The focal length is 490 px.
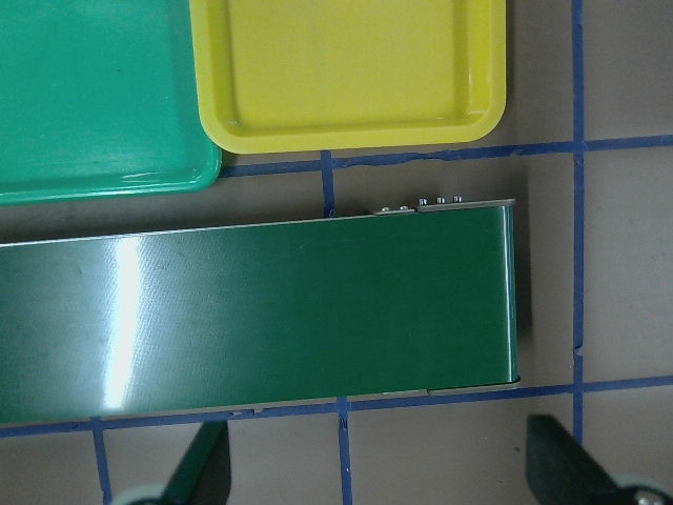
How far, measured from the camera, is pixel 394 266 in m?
0.398

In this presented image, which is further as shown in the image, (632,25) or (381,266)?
(632,25)

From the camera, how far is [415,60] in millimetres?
441

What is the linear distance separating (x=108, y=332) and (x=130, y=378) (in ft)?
0.137

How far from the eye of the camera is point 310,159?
45.3 centimetres

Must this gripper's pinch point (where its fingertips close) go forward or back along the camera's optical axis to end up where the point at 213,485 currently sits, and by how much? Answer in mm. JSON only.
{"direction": "back", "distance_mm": 32}

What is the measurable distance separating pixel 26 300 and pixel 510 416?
456 mm

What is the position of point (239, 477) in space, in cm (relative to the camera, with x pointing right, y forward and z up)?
(-10.1, 49.5, -22.7)

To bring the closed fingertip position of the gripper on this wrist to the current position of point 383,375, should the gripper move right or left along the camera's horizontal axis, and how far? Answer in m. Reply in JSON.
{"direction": "right", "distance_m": 0.026}

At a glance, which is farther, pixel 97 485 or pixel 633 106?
pixel 97 485

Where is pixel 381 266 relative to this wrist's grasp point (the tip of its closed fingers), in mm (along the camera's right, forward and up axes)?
(23, 238, 46)

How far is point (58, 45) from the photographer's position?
0.431m

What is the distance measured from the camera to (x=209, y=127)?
41.8cm

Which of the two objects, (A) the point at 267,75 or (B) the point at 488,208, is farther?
(A) the point at 267,75

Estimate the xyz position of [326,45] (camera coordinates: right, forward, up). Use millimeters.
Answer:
(-11, 438, 185)

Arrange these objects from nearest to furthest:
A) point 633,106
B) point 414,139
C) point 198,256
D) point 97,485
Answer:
point 198,256 → point 414,139 → point 633,106 → point 97,485

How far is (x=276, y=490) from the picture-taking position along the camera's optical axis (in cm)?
49.8

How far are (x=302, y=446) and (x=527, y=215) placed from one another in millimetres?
317

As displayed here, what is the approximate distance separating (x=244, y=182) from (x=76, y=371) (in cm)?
21.5

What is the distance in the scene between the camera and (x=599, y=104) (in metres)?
0.453

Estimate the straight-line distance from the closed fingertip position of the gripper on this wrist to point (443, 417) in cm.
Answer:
36.1

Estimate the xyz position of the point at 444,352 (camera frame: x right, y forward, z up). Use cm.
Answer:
(8.8, 40.9, -8.4)

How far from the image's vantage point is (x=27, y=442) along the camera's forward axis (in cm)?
48.3

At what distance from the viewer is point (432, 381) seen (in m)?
0.411

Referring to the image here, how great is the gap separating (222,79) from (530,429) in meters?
0.385

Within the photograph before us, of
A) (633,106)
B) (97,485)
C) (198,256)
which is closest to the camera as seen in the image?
(198,256)

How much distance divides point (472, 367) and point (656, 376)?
0.228 meters
